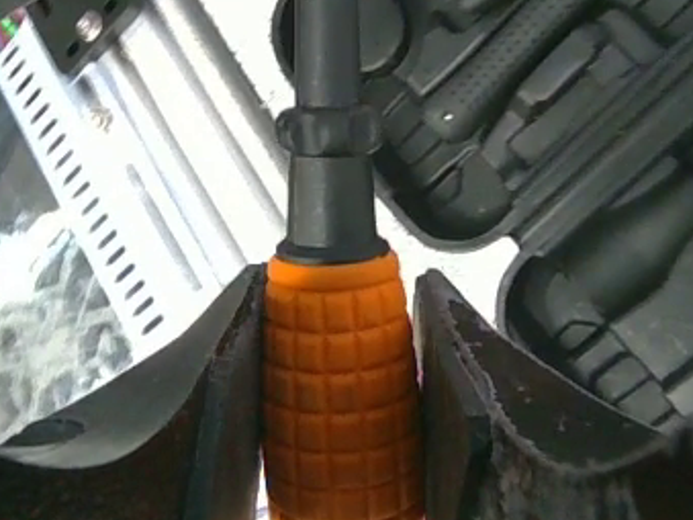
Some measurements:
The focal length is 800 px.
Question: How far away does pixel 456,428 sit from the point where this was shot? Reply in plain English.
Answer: Relative to the camera, pixel 456,428 sits at a depth of 7.7 centimeters.

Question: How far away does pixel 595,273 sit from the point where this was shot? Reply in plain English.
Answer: Relative to the camera, pixel 595,273 sits at a depth of 30.3 centimeters.

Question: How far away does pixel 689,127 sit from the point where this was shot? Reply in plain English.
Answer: Relative to the camera, pixel 689,127 sits at a depth of 26.9 centimeters.

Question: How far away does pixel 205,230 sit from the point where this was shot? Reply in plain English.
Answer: Relative to the camera, pixel 205,230 sits at a depth of 40.6 centimeters.

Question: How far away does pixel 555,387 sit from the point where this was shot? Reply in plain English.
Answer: Relative to the camera, pixel 555,387 sits at a depth of 9.0 centimeters.

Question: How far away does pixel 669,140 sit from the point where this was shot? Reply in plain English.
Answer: Relative to the camera, pixel 669,140 sits at a depth of 27.2 centimeters.

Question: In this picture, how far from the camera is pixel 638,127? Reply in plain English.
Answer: In camera coordinates, pixel 638,127 has a depth of 27.5 centimeters.

